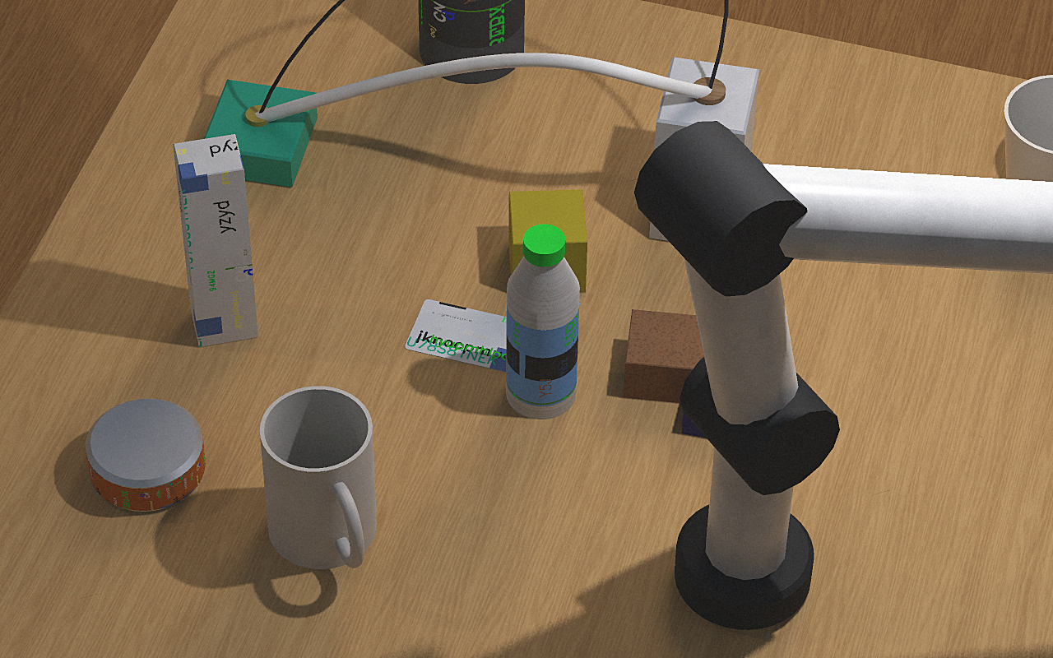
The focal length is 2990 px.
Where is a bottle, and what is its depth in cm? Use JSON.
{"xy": [542, 327], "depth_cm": 215.5}
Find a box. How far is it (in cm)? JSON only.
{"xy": [216, 239], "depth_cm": 219.5}
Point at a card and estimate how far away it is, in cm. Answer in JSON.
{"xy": [460, 335], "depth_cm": 228.5}
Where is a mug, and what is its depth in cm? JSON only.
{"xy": [320, 498], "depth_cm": 207.5}
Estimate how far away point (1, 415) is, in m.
2.227
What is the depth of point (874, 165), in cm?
241.5
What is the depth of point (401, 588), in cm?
212.3
